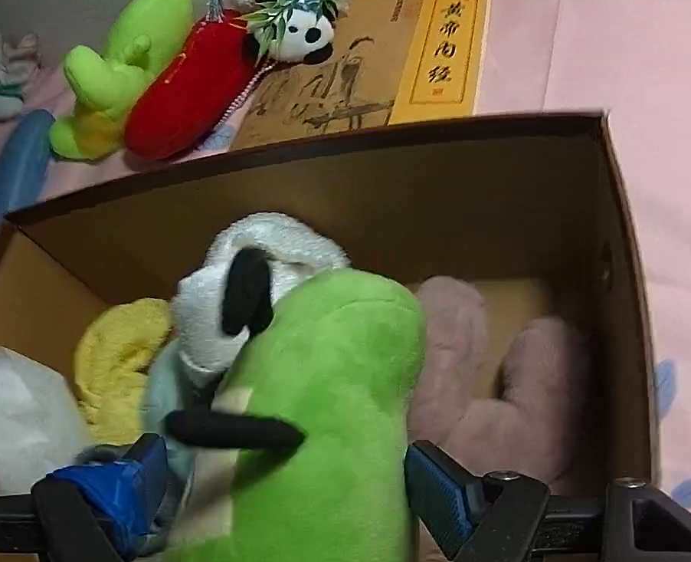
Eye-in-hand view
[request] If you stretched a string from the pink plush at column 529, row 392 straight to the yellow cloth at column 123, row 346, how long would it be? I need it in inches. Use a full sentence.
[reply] The Euclidean distance from the pink plush at column 529, row 392 to the yellow cloth at column 123, row 346 measures 8.5 inches.
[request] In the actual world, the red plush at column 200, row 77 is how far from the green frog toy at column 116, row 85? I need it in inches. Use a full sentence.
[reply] Going straight from the red plush at column 200, row 77 to the green frog toy at column 116, row 85 covers 3.2 inches.
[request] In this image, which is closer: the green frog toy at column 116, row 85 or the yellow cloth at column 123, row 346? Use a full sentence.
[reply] In the depth comparison of the green frog toy at column 116, row 85 and the yellow cloth at column 123, row 346, the closer one is the yellow cloth.
